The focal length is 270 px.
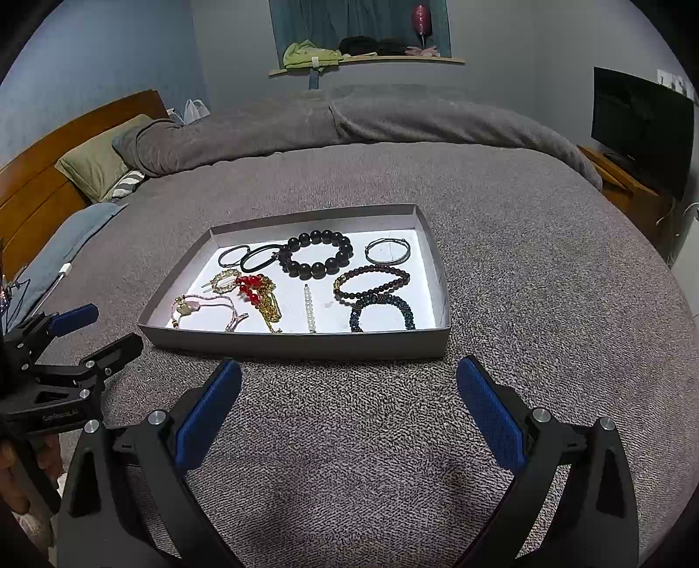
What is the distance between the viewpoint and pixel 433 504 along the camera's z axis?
128 mm

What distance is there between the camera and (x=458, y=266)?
0.870 ft

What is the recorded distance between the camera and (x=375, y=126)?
25.75 inches

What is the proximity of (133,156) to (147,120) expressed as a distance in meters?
0.454

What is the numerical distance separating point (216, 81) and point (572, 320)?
285.1cm

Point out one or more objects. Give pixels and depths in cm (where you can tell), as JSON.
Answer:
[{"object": "wooden headboard", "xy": [53, 153]}, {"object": "pearl hairpin", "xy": [309, 308], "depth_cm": 24.9}, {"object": "black bead bracelet", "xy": [302, 269]}, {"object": "shallow grey tray", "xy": [306, 345], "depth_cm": 19.3}, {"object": "red-bead gold chain", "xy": [262, 293]}, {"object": "silver bangle", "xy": [388, 251]}]

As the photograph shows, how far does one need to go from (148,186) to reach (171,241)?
0.715m

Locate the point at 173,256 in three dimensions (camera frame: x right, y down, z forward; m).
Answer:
(-0.295, -0.051, 0.390)

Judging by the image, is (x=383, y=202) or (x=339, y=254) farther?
(x=383, y=202)

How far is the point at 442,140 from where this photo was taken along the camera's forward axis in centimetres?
62.8

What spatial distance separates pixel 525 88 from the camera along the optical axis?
1439 mm

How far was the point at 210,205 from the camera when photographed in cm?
52.3

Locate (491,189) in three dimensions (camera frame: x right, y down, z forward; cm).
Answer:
(25.1, -16.8, 39.5)

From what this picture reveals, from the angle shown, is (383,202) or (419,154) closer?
(383,202)

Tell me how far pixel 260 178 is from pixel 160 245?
0.944 ft

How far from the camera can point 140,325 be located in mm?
214

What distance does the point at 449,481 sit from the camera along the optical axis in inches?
5.33

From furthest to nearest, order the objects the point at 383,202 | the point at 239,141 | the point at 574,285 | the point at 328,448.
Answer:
the point at 239,141, the point at 383,202, the point at 574,285, the point at 328,448
